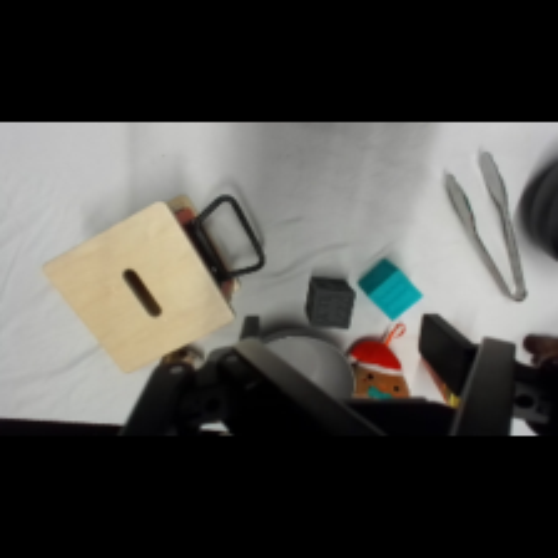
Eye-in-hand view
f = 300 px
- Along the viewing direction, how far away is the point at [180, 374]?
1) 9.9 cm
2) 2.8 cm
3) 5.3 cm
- 1
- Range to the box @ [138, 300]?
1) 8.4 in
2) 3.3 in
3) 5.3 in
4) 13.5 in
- 4
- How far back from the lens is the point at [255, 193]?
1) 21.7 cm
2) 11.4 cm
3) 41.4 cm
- 3
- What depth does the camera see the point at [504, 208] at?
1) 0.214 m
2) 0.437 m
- 2
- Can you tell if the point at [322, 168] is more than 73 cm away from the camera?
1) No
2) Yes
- 1
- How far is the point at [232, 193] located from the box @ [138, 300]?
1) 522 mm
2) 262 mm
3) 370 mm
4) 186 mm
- 4
